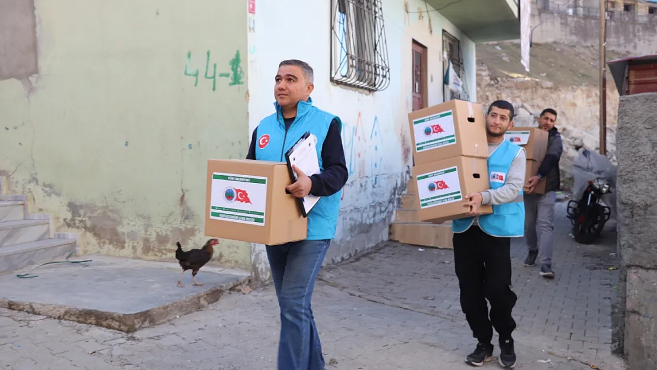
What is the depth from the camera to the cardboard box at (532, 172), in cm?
666.8
